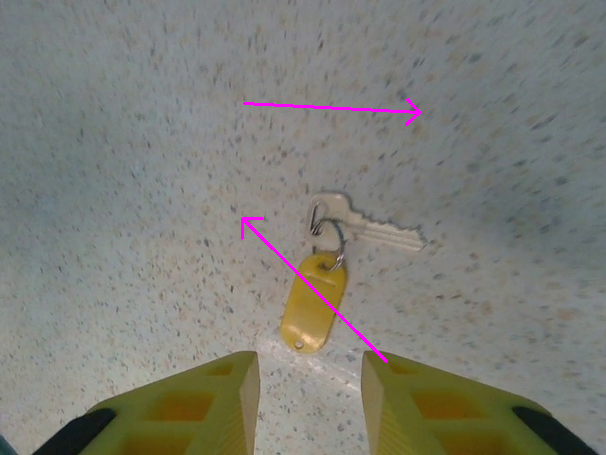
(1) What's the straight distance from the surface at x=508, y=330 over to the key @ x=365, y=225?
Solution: around 6.6 cm
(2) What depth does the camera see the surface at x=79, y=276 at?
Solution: around 26.8 cm
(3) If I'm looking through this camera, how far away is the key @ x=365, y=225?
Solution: around 15.7 cm
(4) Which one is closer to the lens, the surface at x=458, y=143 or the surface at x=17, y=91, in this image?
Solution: the surface at x=458, y=143
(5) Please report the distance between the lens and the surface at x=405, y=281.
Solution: around 15.1 cm
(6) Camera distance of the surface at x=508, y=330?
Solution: around 13.3 cm
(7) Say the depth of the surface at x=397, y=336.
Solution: around 15.4 cm
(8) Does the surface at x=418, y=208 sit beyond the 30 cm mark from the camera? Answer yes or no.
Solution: no
